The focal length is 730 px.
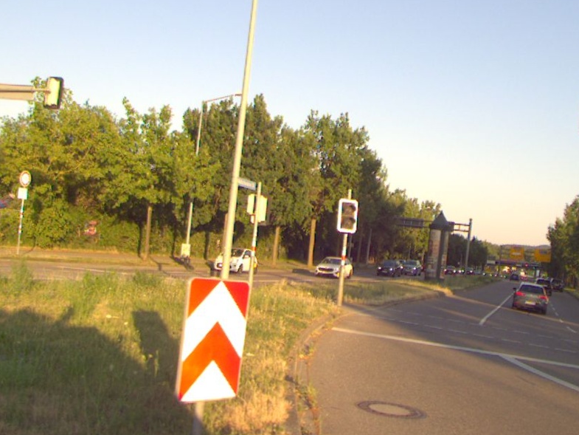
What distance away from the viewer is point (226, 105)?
47.5 metres

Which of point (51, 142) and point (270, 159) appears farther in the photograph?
point (270, 159)

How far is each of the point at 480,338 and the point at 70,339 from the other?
1241 cm

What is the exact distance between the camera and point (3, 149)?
125 feet

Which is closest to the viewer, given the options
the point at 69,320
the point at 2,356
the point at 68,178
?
the point at 2,356

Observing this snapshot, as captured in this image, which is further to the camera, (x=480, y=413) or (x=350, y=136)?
(x=350, y=136)

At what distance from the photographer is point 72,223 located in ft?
137

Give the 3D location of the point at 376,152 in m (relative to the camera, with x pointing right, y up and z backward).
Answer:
(7.91, 5.59, -65.96)

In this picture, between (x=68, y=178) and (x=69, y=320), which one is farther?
(x=68, y=178)

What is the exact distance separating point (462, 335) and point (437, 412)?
1096 cm

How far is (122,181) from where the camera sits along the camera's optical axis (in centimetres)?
3840

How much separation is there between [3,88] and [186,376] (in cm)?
1982

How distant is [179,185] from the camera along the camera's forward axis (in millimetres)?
37864

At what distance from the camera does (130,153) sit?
3966 centimetres

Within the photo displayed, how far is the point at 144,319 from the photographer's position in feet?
36.3

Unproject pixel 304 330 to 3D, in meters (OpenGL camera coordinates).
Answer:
(0.30, -2.02, -13.42)

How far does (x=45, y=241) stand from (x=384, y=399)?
1297 inches

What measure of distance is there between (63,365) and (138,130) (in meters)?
33.2

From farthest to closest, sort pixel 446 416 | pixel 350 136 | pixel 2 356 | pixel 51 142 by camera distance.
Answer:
pixel 350 136 → pixel 51 142 → pixel 446 416 → pixel 2 356

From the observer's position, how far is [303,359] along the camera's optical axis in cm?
1068

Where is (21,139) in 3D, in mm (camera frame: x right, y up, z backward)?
(-13775, 3797, -38702)

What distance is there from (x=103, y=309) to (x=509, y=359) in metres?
7.87

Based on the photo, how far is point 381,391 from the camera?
28.9ft
